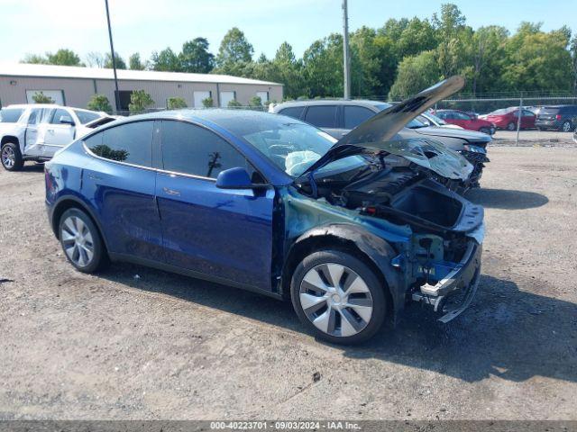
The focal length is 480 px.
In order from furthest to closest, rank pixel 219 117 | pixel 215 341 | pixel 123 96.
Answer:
1. pixel 123 96
2. pixel 219 117
3. pixel 215 341

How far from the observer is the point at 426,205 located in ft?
14.6

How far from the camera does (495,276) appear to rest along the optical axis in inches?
194

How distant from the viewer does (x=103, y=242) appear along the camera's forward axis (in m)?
4.91

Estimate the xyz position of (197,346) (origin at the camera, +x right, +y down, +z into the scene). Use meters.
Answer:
(-0.69, 1.01, 3.67)

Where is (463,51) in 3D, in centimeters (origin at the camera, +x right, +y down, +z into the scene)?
(2306, -2164, 6300)

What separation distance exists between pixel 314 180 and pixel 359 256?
0.77 meters

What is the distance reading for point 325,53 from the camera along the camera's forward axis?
6756 cm

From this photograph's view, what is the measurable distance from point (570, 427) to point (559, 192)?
7.19m

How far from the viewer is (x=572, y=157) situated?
13.8m

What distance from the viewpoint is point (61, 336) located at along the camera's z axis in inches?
154

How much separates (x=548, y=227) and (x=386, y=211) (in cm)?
422

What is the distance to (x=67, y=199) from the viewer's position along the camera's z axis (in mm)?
4984

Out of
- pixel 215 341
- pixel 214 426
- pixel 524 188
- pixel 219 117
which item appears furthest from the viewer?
pixel 524 188

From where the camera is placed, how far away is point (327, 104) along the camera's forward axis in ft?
31.8

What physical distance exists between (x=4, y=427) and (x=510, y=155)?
50.1 ft

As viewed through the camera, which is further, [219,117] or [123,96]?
[123,96]

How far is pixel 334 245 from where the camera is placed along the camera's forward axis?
3594 millimetres

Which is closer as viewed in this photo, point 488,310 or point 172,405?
point 172,405

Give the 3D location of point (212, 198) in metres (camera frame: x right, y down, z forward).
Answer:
(-0.63, -0.15, 3.97)

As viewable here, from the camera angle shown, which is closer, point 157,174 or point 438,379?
point 438,379

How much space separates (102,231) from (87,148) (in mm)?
930

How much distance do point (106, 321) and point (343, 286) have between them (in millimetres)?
2095
